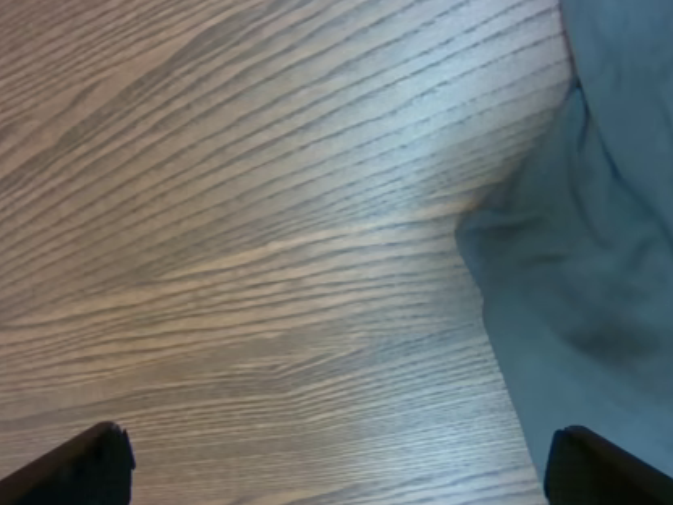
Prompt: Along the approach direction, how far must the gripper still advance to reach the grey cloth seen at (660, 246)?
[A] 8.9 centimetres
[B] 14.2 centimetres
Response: B

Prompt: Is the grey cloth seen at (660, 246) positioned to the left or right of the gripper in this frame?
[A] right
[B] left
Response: A

